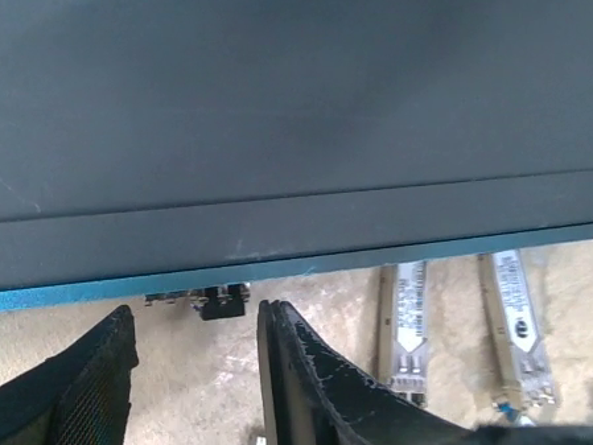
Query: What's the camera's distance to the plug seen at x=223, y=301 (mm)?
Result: 152 mm
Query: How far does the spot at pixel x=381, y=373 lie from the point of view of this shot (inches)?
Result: 7.7 in
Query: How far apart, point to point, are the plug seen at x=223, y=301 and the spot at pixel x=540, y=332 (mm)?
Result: 122 mm
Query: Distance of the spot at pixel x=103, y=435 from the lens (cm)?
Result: 9.7 cm
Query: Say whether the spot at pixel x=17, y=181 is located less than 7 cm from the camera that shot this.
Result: no
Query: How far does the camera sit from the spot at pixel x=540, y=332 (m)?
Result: 0.211 m
